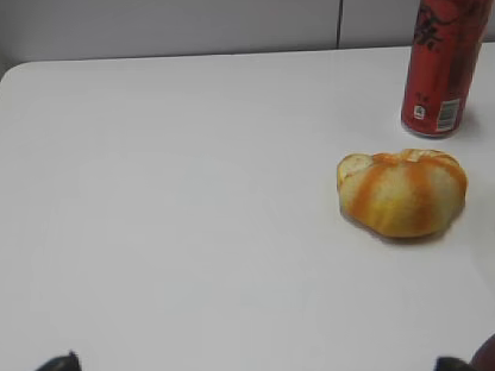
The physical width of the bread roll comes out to 10 cm.
